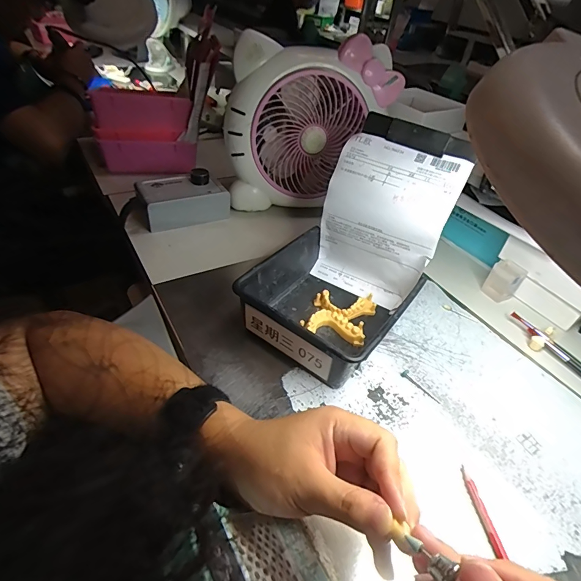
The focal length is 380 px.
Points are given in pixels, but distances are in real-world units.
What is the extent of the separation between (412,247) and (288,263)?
152mm

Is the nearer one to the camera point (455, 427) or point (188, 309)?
point (455, 427)

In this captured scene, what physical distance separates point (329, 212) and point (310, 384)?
0.22m

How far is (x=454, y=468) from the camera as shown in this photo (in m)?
0.34

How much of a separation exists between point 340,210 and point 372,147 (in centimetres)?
8.4

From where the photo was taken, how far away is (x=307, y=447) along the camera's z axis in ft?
0.82

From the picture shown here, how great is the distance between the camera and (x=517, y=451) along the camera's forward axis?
36.8 cm

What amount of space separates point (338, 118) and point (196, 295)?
0.36 m

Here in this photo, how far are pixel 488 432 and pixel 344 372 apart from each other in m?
0.16

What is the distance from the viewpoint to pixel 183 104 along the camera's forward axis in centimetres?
64.1

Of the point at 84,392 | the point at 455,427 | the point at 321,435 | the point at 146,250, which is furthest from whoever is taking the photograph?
the point at 146,250

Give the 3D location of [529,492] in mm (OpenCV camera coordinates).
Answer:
(214, 180, 339)

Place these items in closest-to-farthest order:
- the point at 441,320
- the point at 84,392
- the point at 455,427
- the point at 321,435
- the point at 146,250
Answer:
1. the point at 321,435
2. the point at 455,427
3. the point at 84,392
4. the point at 441,320
5. the point at 146,250

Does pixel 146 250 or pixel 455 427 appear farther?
pixel 146 250

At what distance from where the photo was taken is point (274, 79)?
541mm

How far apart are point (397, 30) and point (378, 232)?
234.7cm

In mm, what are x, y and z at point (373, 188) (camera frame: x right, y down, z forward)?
(99, -121, 453)

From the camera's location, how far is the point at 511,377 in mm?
439

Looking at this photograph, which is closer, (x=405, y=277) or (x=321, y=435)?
(x=321, y=435)

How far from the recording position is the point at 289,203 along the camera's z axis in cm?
65.2

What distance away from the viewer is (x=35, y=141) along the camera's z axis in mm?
680

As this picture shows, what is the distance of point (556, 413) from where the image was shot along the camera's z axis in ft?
1.33

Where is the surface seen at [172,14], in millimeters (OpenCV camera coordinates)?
(-368, -861, 1188)
